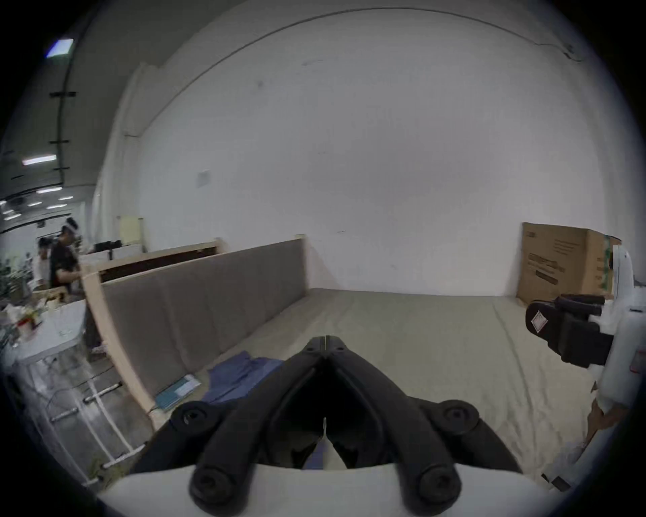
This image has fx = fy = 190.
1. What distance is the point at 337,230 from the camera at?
1209 mm
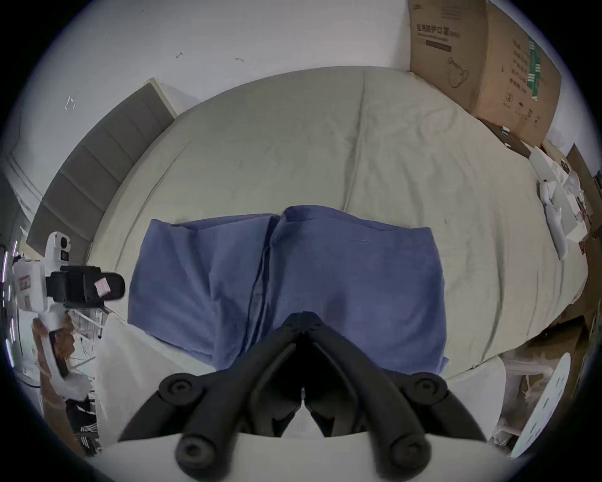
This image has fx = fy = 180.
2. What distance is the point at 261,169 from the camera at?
272 mm
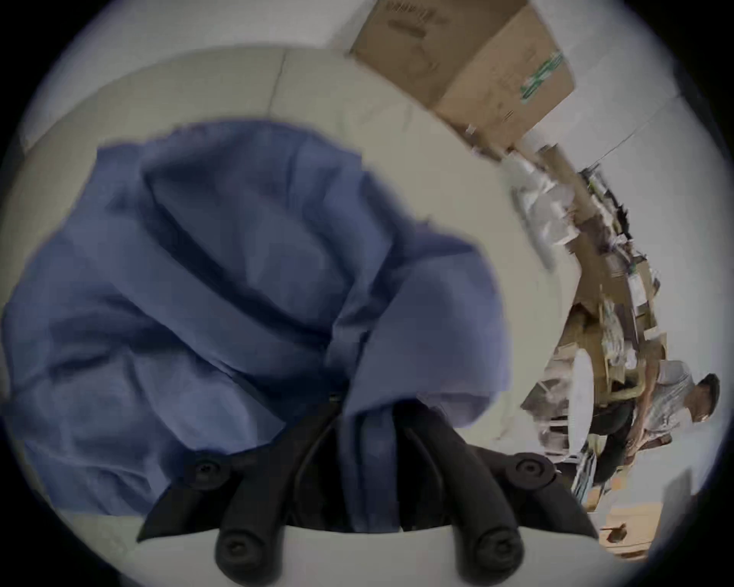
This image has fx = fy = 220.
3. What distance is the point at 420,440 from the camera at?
60 mm
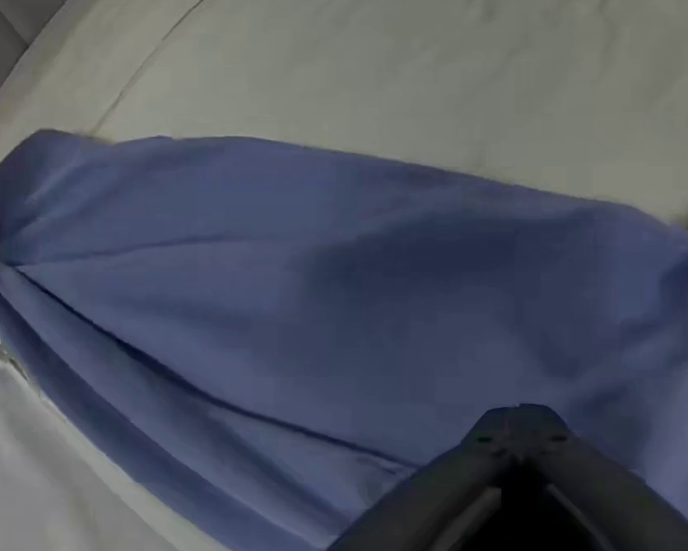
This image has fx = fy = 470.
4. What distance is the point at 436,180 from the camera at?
197 mm
